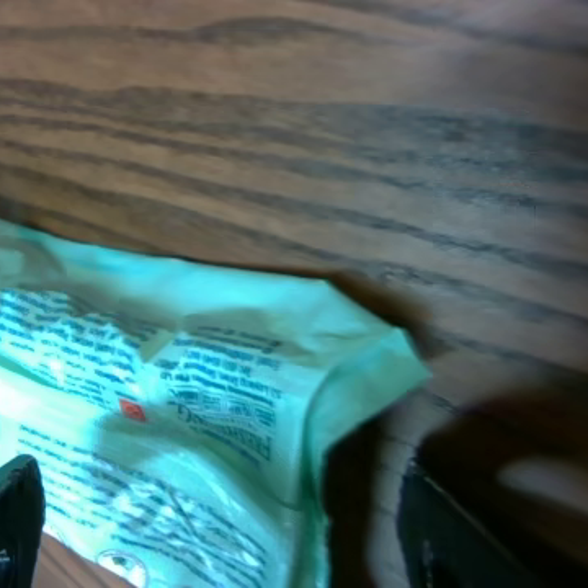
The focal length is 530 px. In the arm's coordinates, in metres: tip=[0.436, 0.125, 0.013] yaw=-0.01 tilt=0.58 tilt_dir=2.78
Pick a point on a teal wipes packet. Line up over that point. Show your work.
Teal wipes packet: at (178, 376)
Spot straight below the gripper: (218, 485)
Gap right in the picture ≈ -0.009 m
Gap up in the picture ≈ 0.018 m
Picture right, in the arm's axes = (cos(yaw), sin(yaw)) = (cos(-0.01), sin(-0.01)) = (1.000, -0.010)
Picture up, in the arm's axes = (-sin(yaw), cos(yaw)) = (0.010, 1.000)
Move = gap right * picture right + gap up * picture up = -0.009 * (1.000, -0.010) + 0.018 * (0.010, 1.000) = (-0.009, 0.018) m
Target = tip + move = (0.436, 0.125) + (-0.009, 0.018) = (0.427, 0.143) m
Distance to move = sqrt((-0.009)^2 + 0.018^2) = 0.02012 m
Lined up before the move (within 0.02 m)? 0.02012 >= 0.02, so no
